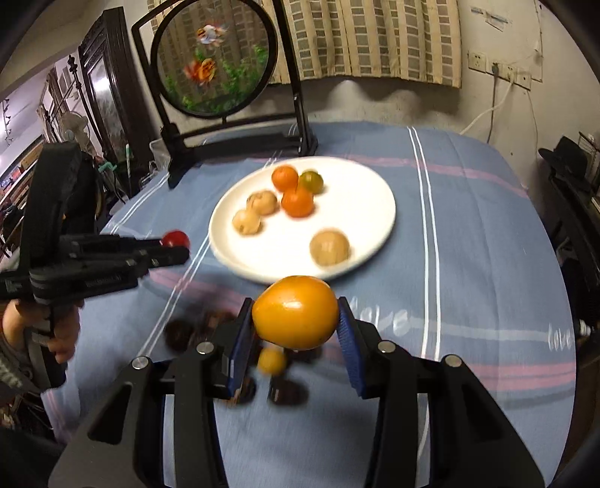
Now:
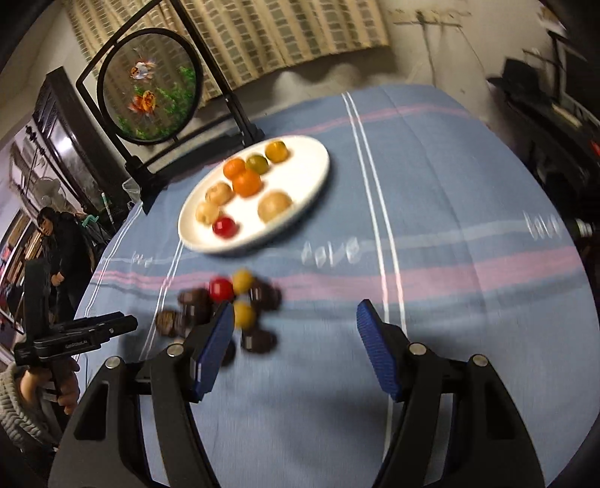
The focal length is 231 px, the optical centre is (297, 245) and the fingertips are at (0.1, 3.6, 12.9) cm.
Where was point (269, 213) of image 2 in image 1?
[324, 254]
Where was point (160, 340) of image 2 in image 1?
[166, 351]
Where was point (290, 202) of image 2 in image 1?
[349, 251]
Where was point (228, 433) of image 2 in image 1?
[233, 471]
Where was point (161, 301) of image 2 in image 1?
[172, 304]
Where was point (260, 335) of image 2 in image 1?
[287, 386]
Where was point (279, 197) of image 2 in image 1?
[339, 240]
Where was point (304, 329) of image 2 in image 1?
[335, 392]
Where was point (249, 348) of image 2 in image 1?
[274, 400]
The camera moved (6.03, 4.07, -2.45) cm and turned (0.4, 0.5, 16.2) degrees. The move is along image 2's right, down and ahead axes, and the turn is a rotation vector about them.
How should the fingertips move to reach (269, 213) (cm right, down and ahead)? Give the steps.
In image 1: (324, 254)
Lens distortion: small
Without the rotation = (324, 254) rotated by (-0.4, -0.5, -16.2) degrees = (324, 248)
Shift in x = 324 - 269 = 55 px
Pixels from centre = 324 - 297 = 27 px
Depth = (focal length * move right - pixels from centre * move ahead) / shift = (231 * 6.03 - 27 * (-2.45)) / 55 = (1392.93 - (-66.15)) / 55 = 1459.08 / 55 = 26.5 cm
Right of the camera = (x - centre x) * depth / focal length = (269 - 297) * 26.5 / 231 = -3.2 cm
Down from the camera = (y - centre y) * depth / focal length = (213 - 245) * 26.5 / 231 = -3.7 cm
From the fingertips = (right, down, depth) - fingertips = (-3.2, -3.7, 26.5) - (0.1, 3.6, 12.9) = (-3.3, -7.3, 13.6) cm
Between the fingers? no
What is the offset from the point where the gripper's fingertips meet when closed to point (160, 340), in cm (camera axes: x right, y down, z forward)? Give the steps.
In image 1: (166, 351)
Lens distortion: too large to triangulate
Depth by eye: about 24.9 cm
Right of the camera: about -18.3 cm
Down from the camera: about 12.7 cm
From the fingertips = (right, down, depth) - fingertips = (-18.3, 12.7, 24.9) - (0.1, 3.6, 12.9) = (-18.4, 9.1, 12.0) cm
Between the fingers? no
